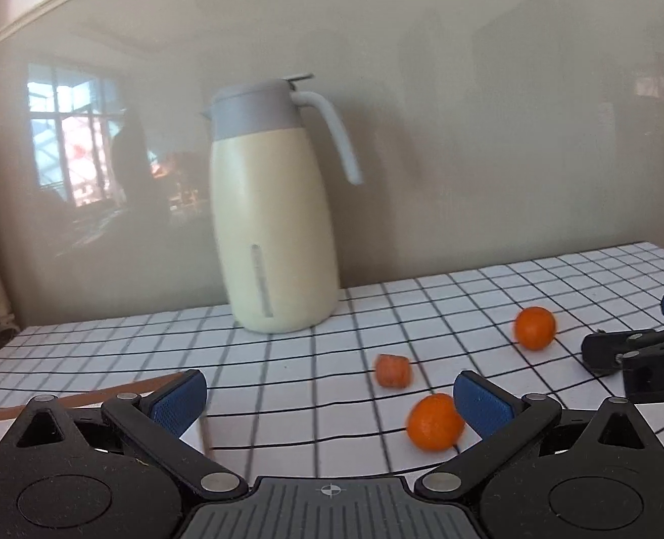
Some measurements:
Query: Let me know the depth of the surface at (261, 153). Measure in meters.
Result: Close to 0.369 meters.
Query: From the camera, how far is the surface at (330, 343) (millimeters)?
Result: It's about 389 millimeters away.
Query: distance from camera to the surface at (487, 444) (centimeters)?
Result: The depth is 7.1 centimeters.
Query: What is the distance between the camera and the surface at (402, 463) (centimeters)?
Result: Depth: 22.5 centimeters.
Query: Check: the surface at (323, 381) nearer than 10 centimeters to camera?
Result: No
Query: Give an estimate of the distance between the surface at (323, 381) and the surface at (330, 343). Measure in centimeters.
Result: Roughly 6.5 centimeters in a straight line.
